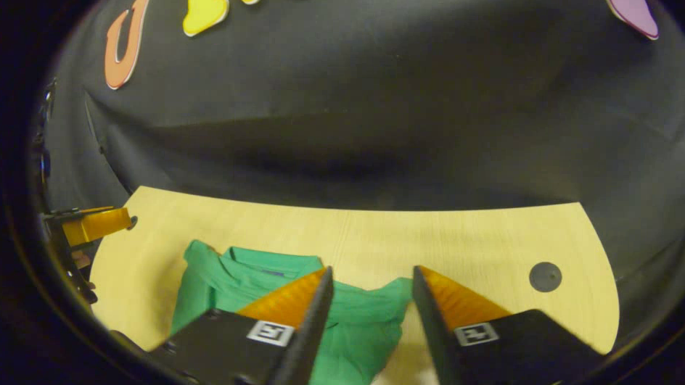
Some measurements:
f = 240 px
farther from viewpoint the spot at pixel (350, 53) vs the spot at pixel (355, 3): The spot at pixel (350, 53).
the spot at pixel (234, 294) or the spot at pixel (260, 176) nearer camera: The spot at pixel (234, 294).
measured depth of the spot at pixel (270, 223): 0.376 m.
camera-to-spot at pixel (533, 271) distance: 0.219 m.
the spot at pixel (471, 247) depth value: 0.280 m.
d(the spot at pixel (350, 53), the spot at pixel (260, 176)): 0.287 m.
